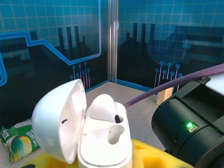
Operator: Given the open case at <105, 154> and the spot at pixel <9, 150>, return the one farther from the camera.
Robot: Of the open case at <105, 154> and the spot at pixel <9, 150>, the one farther from the camera is the spot at pixel <9, 150>.
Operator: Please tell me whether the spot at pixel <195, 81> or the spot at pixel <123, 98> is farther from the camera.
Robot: Of the two, the spot at pixel <195, 81> and the spot at pixel <123, 98>, the farther is the spot at pixel <123, 98>.
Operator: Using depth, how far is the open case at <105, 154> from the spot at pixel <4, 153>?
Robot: The Euclidean distance from the open case at <105, 154> to the spot at pixel <4, 153> measures 49.6 cm.
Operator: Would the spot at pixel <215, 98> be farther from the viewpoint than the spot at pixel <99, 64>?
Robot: nope
